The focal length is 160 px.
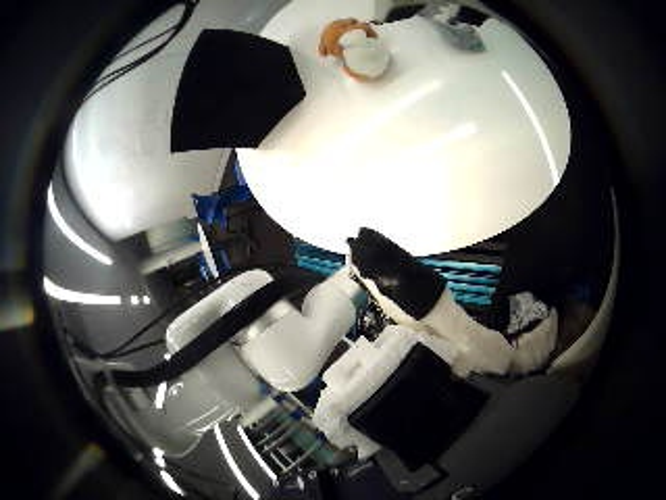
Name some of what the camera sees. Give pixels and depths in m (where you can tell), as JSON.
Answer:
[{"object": "black flat panel", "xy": [240, 88]}, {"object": "white round table", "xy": [438, 157], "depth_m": 0.187}]

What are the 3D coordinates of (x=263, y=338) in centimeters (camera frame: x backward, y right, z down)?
(-17.0, -8.5, 11.7)

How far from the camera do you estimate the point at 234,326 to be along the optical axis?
5.88 inches

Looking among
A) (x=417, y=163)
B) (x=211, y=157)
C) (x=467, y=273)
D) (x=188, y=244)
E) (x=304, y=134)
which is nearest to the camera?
(x=417, y=163)

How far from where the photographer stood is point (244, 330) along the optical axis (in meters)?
0.171

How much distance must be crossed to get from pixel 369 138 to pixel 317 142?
0.412 feet

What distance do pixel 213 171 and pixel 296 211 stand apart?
328.2 cm

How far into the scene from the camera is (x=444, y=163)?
185 mm

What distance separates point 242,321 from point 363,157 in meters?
0.319

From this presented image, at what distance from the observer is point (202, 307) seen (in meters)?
0.160

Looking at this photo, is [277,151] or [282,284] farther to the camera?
[277,151]

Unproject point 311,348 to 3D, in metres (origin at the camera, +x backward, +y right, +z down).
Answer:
(-0.184, -0.026, 0.136)

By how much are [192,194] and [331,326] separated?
7.088 feet

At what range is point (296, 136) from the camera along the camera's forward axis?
0.338 m

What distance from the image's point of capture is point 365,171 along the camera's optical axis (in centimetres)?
27.1

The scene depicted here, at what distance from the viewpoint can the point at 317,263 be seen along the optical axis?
0.537 meters

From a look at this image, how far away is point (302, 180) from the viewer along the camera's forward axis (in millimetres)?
369

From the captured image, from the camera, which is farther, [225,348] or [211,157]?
[211,157]
